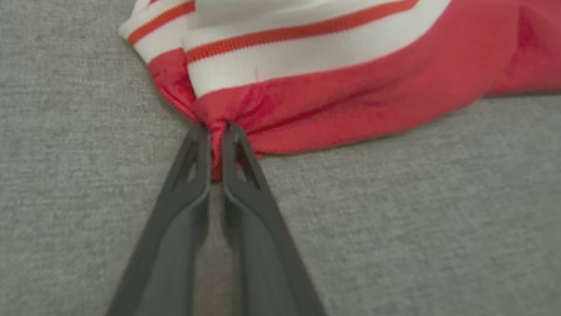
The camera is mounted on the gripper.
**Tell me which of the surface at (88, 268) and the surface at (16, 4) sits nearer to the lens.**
surface at (88, 268)

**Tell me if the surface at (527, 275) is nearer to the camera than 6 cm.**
No.

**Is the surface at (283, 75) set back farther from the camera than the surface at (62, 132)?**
Yes.

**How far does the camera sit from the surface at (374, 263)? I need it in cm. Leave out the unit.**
9.6

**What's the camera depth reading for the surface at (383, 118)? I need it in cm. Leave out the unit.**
11.7

